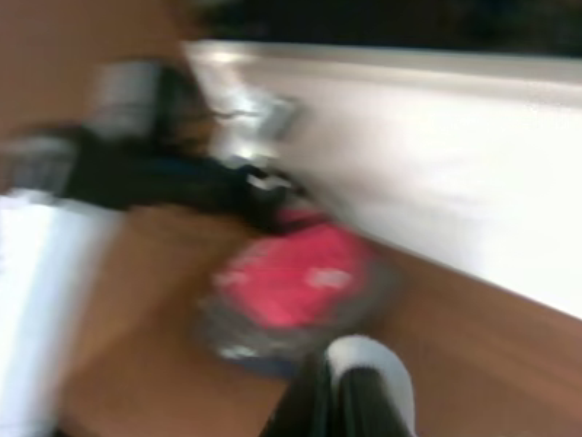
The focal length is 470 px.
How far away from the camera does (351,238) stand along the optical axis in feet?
3.193

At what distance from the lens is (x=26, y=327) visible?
0.360m

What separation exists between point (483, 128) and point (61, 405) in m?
0.856

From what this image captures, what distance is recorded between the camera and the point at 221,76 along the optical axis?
0.978 metres

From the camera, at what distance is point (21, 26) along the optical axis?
727mm

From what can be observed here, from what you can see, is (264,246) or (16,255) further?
(264,246)

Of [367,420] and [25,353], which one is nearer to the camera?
[367,420]

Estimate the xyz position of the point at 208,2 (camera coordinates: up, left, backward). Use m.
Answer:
(0.421, 0.158, -0.920)

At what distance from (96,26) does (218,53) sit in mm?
223

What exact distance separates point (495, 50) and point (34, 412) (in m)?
0.610

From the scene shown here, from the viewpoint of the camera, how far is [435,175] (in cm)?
70.5

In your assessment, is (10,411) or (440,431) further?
(440,431)

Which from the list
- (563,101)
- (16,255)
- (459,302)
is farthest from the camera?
(459,302)

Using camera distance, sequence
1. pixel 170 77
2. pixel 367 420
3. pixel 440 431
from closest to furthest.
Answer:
pixel 367 420
pixel 170 77
pixel 440 431

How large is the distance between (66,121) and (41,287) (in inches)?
20.77

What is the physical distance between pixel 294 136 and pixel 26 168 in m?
0.609

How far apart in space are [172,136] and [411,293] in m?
0.548

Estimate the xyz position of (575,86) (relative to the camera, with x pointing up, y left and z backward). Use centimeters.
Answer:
(14.1, -30.5, -47.4)

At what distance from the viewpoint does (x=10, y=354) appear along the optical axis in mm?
356

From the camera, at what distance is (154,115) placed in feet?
1.351

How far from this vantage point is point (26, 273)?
354 mm

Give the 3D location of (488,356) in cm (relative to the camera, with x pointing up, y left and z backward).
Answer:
(-20.5, -29.5, -68.5)

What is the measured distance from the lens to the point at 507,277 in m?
0.739
